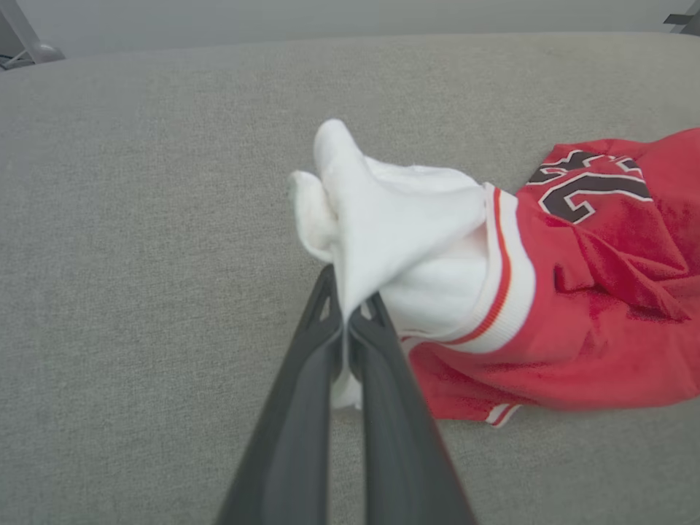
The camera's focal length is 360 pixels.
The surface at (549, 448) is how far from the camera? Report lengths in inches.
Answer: 8.6 inches.
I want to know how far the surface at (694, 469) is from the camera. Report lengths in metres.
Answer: 0.229 metres.
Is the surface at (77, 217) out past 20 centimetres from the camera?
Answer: Yes.
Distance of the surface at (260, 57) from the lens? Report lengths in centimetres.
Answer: 35.1 centimetres.
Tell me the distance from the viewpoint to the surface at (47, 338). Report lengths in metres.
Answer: 0.203 metres.
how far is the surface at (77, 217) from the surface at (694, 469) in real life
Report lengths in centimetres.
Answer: 44.7 centimetres.
